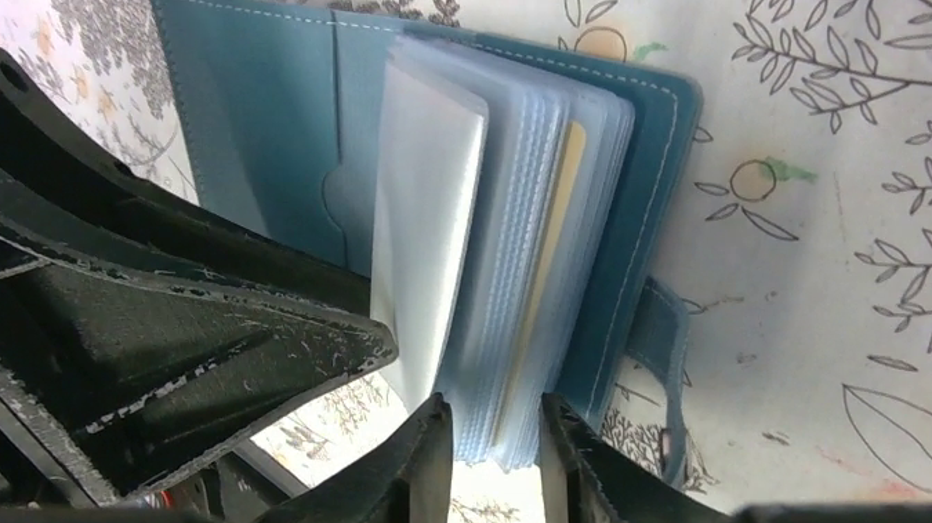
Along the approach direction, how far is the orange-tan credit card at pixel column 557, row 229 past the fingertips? 16 mm
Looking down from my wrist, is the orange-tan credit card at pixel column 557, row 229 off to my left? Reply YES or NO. NO
